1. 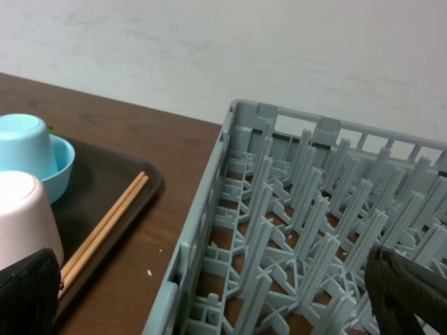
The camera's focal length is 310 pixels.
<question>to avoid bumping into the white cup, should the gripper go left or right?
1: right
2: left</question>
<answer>1</answer>
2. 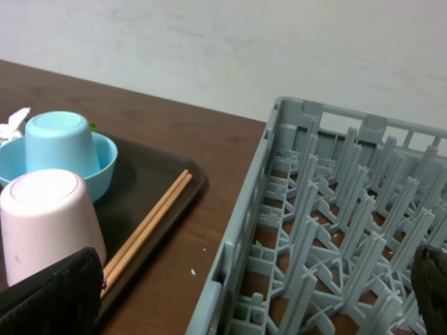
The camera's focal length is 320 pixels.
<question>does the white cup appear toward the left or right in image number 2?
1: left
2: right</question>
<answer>1</answer>
